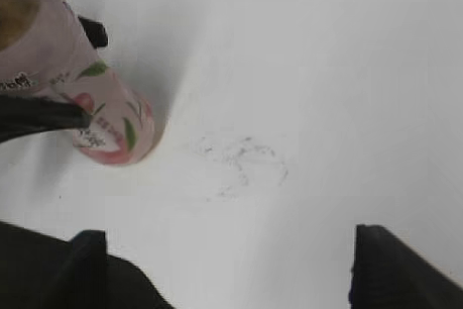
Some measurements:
<question>how to center the jaws on the master kong oolong tea bottle at (53,70)? left or right, up or down, how much
In meters, please. Positive means left and up.</question>
<answer>(0.093, 0.007)</answer>
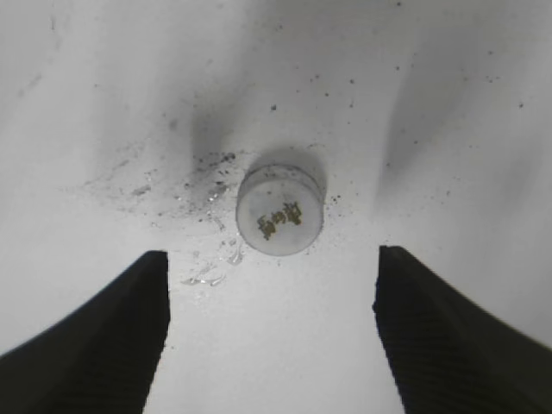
<question>how to center the jaws on the cap at (280,211)? left or right, up or down, how much
In meters, please. Use signs: + is left and up.</question>
<answer>(-0.003, 0.011)</answer>
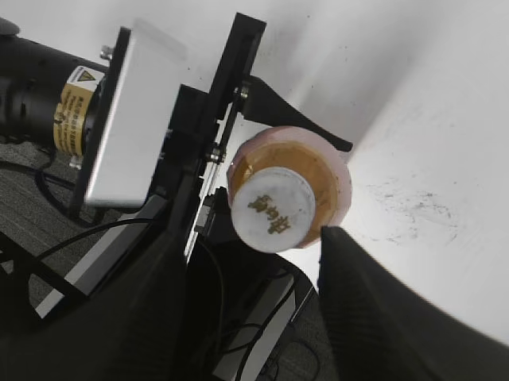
<question>how to center the jaws on the cap at (272,208)? left or right, up or down, how much
In meters, please. Use signs: + is left and up.</question>
<answer>(-0.007, 0.005)</answer>
